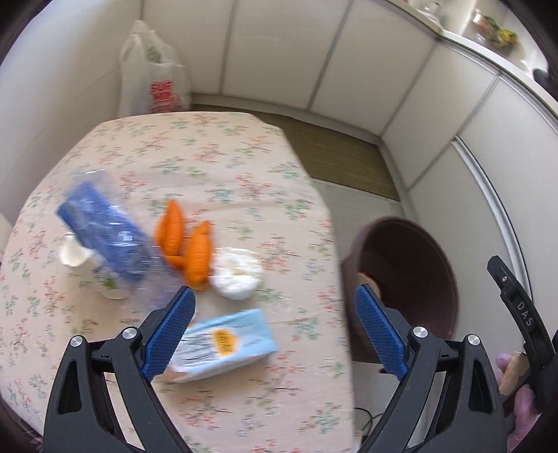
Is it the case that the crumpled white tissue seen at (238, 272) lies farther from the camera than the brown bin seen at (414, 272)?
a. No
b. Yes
a.
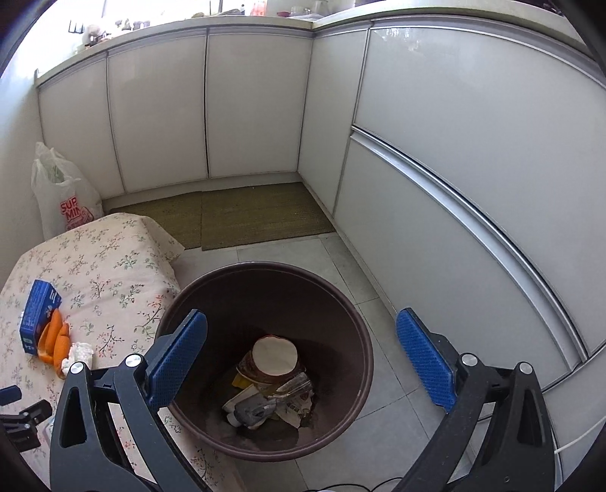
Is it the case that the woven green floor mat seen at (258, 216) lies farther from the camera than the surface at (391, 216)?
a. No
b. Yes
b.
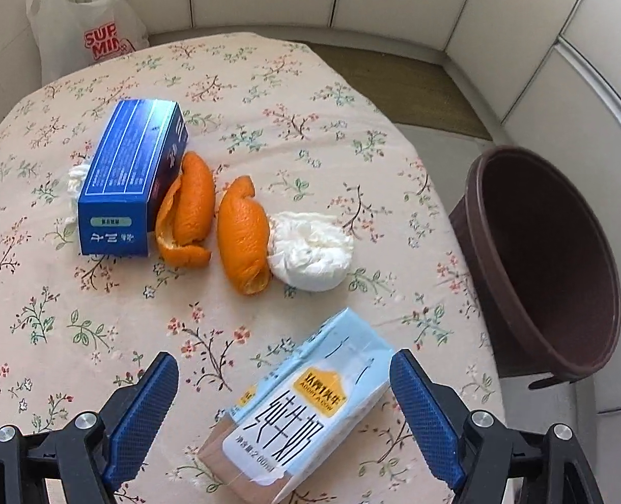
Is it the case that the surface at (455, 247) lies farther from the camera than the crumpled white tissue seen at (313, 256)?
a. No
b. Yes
b.
